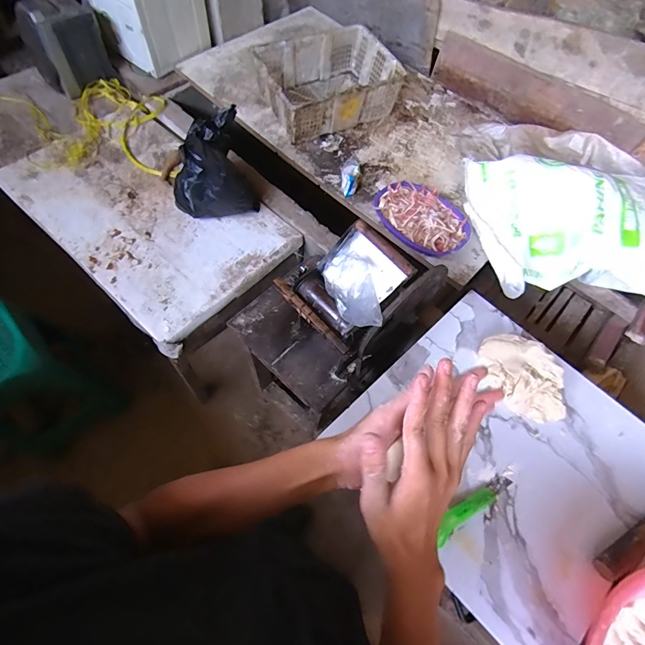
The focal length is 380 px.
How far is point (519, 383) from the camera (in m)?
0.72
